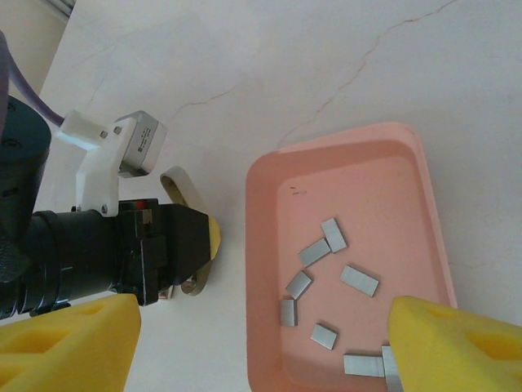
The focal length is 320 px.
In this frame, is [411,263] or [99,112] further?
[99,112]

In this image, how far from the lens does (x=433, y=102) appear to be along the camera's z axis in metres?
0.25

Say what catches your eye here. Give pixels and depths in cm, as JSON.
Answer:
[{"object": "pink tray", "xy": [343, 139], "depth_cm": 23.6}]

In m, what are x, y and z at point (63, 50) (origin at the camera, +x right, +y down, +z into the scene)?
(-0.385, -0.284, 0.623)

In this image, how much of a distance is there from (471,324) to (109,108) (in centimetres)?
51.4

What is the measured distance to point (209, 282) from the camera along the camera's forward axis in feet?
0.99

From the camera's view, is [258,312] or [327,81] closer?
[258,312]

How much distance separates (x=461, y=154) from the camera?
0.23m

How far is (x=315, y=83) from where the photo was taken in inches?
12.13

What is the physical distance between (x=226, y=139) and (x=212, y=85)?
0.269 feet

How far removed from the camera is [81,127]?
0.22m

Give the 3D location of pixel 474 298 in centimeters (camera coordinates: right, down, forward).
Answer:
(13.5, 6.4, 19.9)

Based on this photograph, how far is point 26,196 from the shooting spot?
0.441ft

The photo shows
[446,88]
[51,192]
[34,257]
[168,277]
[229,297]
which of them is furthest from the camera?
[51,192]

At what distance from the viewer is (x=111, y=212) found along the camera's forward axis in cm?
20.6

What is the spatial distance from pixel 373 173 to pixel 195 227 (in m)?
0.14

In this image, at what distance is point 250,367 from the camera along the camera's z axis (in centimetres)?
21.2
